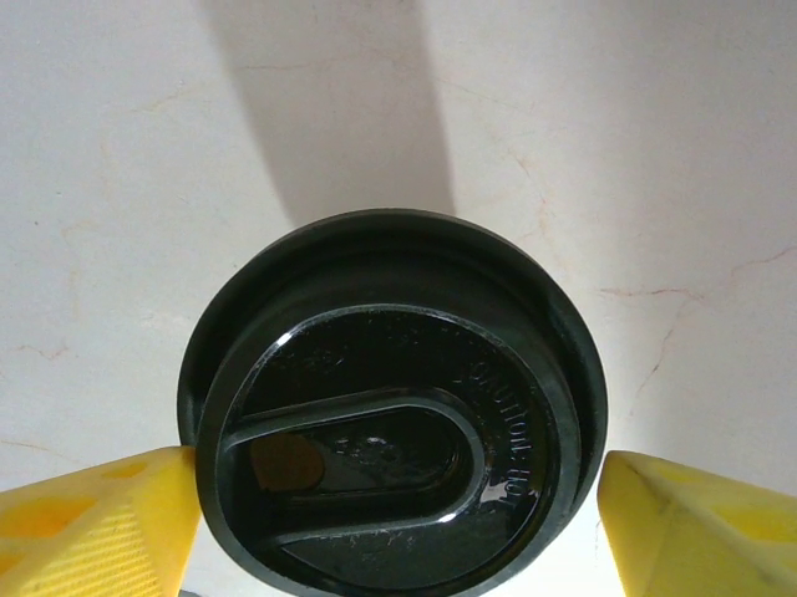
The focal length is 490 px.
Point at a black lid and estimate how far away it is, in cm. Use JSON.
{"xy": [391, 401], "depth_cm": 8.5}
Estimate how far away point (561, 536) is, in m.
0.235
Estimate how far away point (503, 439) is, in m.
0.087
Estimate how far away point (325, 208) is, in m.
0.198
